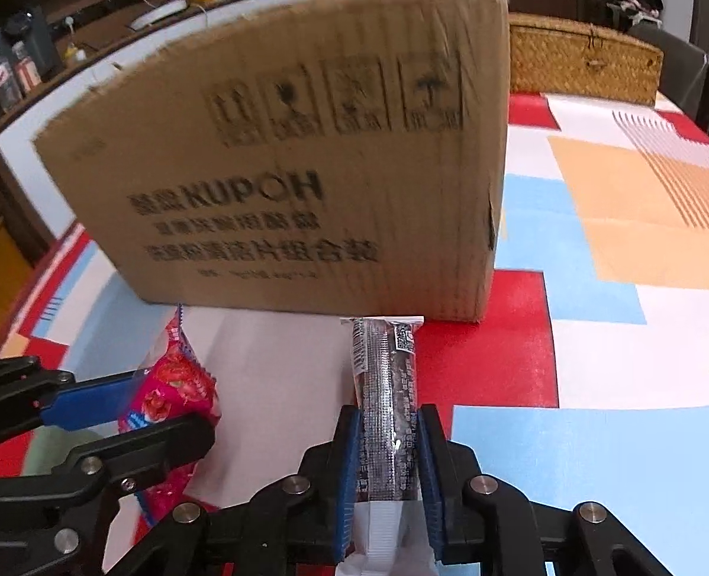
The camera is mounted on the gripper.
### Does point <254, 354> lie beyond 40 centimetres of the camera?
No

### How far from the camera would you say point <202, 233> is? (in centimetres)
16.0 centimetres or so.

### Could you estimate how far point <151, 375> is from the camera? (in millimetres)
110 millimetres from the camera.

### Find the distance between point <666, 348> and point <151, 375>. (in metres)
Roughly 0.238 metres in a straight line.

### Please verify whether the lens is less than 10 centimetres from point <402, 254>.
No

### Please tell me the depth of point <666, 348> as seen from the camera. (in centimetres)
Close to 14.0 centimetres.

